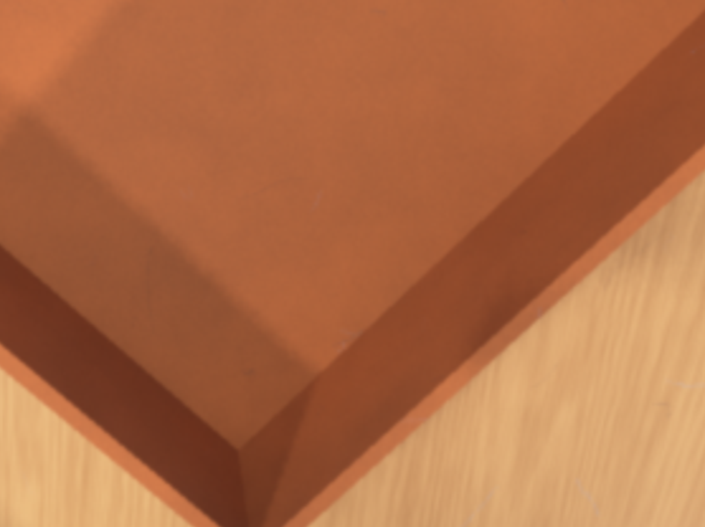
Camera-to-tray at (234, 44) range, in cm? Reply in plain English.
23.2 cm or so.
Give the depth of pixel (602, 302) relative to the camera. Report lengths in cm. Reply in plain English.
Close to 26.4 cm.
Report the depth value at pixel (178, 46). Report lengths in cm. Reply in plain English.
It's 23.1 cm away.
